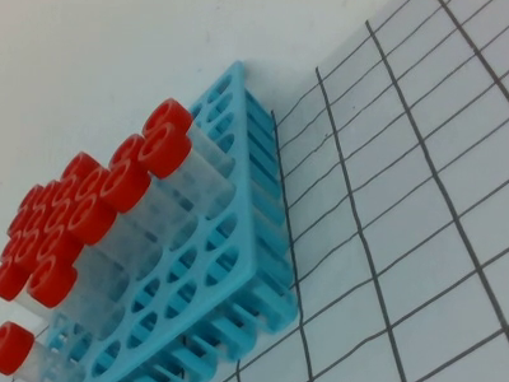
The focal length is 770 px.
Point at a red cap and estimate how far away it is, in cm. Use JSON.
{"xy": [166, 149], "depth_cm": 40.3}
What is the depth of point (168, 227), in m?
0.434
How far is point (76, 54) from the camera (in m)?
0.541
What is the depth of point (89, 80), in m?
0.554
